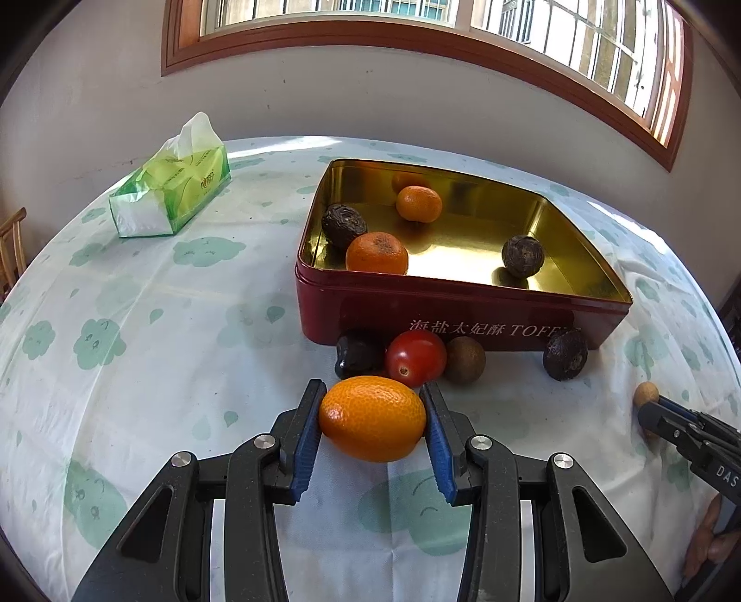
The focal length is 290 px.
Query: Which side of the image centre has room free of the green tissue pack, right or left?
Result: right
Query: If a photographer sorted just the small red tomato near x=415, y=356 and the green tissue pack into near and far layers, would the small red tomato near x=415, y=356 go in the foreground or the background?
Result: the foreground
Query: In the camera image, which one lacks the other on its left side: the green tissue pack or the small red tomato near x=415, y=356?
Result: the green tissue pack
